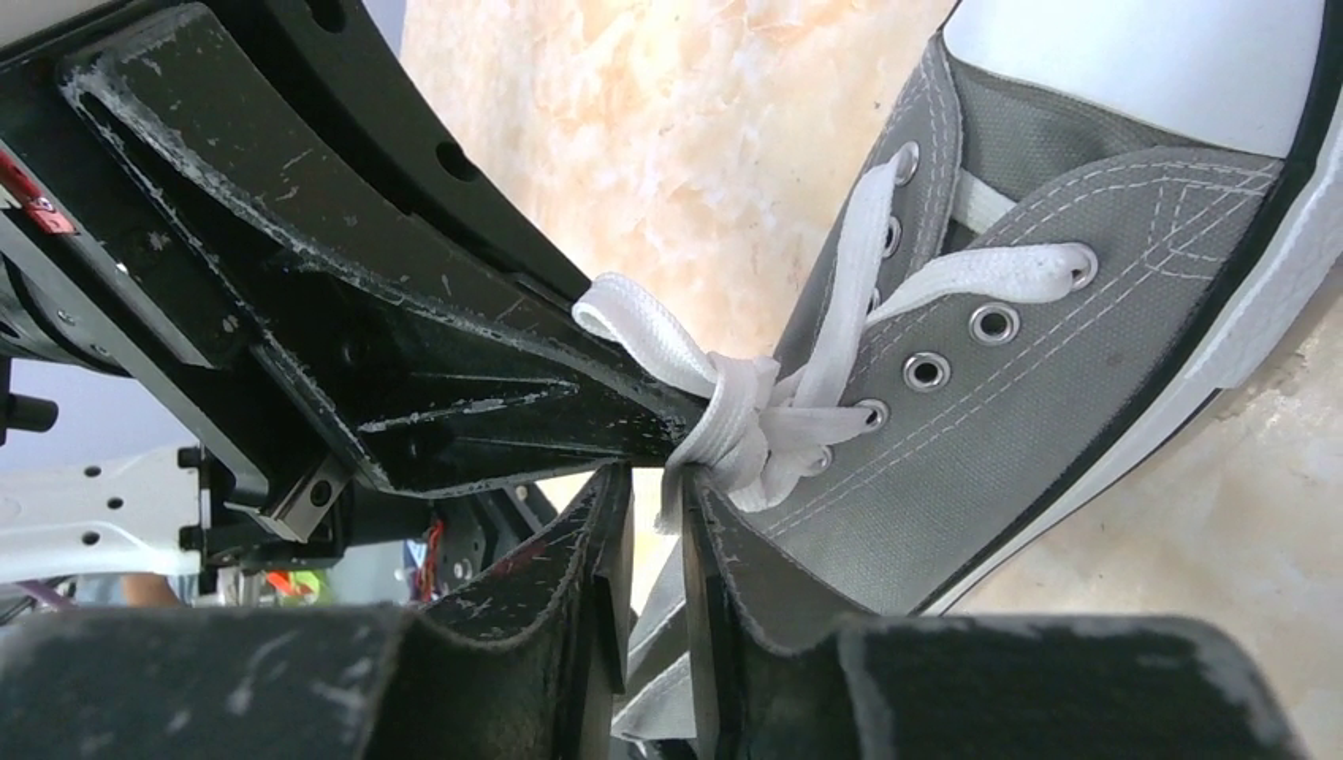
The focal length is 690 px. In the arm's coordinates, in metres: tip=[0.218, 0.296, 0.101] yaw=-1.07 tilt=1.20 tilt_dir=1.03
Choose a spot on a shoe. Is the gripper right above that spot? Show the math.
Shoe: pixel (1079, 254)
Spot straight below the gripper: (895, 467)
Error right in the image ≈ 0.071 m
Error up in the image ≈ 0.043 m
Image right, in the arm's axes = (cos(yaw), sin(yaw)) = (cos(-1.07), sin(-1.07)) = (0.480, -0.877)
Image up, in the arm's axes = (-sin(yaw), cos(yaw)) = (0.877, 0.480)
Move = error right × image right + error up × image up = 0.071 × (0.480, -0.877) + 0.043 × (0.877, 0.480) = (0.072, -0.042) m
New position = tip + move = (0.218, 0.296) + (0.072, -0.042) = (0.290, 0.254) m
Distance to move = √(0.072² + (-0.042)²) = 0.083 m
Lined up (within 0.02 m)? 0.083 ≥ 0.02, so no
